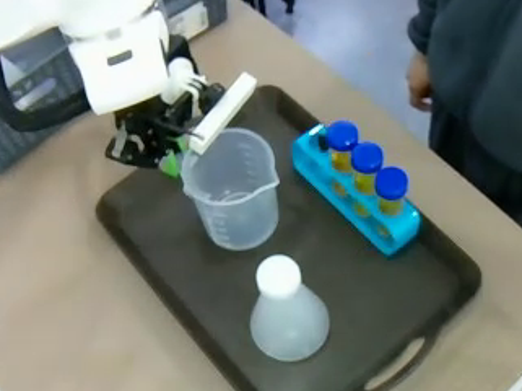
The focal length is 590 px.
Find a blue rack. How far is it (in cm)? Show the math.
Position in the image: (389, 233)
Endpoints: (300, 137), (409, 240)
Size in the image = √((409 - 300)² + (240 - 137)²) = 150 px
True size ≈ 17.3 cm
Distance from the camera = focal length × true size / size in the image = 590 × 17.3 / 150 = 68.0 cm
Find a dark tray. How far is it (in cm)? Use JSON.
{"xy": [386, 302], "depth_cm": 65.1}
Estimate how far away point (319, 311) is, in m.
0.579
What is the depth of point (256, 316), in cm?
58.4
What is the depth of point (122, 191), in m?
0.688
